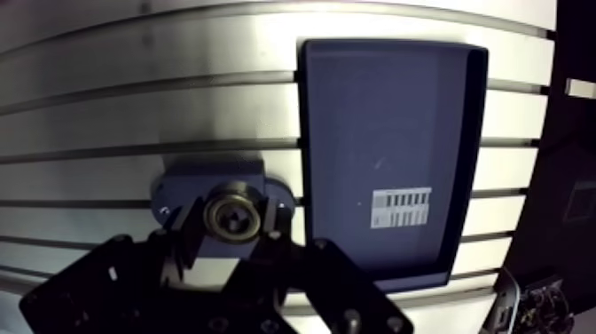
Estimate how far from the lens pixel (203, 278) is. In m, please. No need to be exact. 0.31
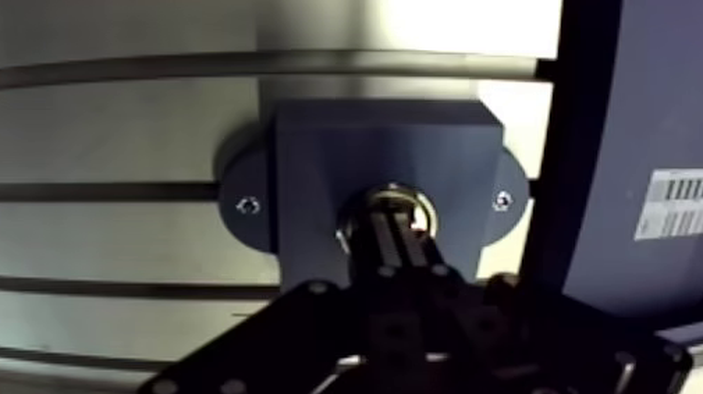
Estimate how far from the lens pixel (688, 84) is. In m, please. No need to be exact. 0.19
